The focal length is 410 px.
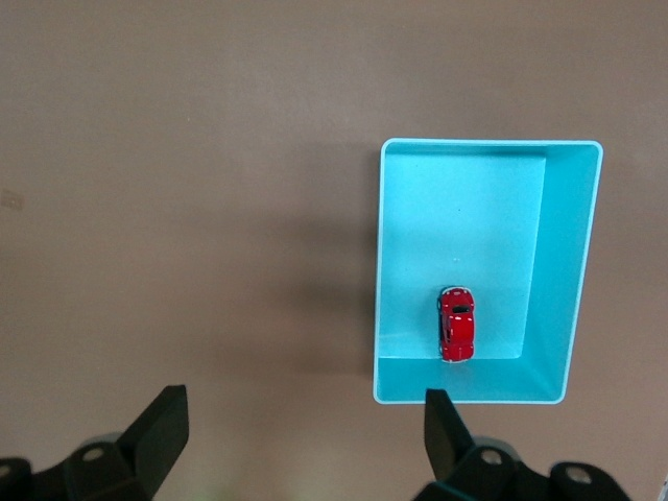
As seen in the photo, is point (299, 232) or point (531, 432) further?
point (531, 432)

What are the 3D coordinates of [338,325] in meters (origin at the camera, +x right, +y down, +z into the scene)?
(0.003, 0.105, 0.584)

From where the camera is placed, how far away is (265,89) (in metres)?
0.512

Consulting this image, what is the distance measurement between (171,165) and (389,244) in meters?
0.311

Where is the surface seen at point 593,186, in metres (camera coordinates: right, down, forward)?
(0.283, -0.072, 0.441)

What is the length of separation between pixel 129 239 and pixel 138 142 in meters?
0.132

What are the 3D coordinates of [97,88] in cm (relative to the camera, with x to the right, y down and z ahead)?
(-30.5, -20.9, 51.0)

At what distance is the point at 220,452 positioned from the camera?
631 mm

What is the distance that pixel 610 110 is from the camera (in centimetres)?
52.0

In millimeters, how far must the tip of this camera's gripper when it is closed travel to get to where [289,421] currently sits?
501

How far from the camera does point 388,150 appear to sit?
51.0cm

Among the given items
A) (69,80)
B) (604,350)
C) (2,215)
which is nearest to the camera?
(69,80)

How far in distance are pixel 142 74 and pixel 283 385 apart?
46.7 centimetres

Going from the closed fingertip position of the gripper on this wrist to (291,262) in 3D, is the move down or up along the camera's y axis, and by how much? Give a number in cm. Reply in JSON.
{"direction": "up", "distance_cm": 4.5}

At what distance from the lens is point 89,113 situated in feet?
1.696

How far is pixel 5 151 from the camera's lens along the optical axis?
52.7 centimetres

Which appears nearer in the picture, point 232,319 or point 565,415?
point 232,319

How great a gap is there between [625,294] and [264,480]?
24.29 inches

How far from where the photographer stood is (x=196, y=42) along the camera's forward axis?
19.66 inches

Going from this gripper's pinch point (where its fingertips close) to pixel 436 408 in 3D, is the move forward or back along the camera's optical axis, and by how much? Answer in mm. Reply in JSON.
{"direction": "back", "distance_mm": 33}

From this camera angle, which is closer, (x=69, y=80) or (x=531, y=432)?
(x=69, y=80)

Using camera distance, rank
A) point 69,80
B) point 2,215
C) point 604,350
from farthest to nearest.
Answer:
point 604,350
point 2,215
point 69,80

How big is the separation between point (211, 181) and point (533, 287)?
468 mm

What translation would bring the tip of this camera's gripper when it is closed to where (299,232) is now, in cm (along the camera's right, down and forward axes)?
(-4.0, -8.7, 39.0)

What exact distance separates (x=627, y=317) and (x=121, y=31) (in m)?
0.789

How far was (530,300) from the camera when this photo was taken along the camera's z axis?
1.884ft

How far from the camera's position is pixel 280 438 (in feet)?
2.053
